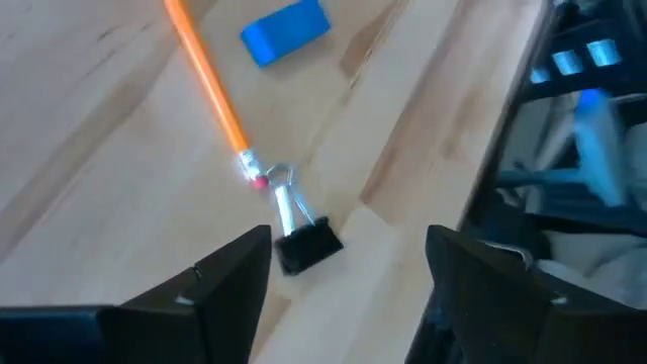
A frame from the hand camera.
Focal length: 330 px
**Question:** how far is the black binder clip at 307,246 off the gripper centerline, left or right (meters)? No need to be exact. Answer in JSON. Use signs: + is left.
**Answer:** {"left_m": 0.02}

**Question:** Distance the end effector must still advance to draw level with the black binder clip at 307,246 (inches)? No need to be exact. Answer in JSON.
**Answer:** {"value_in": 2}

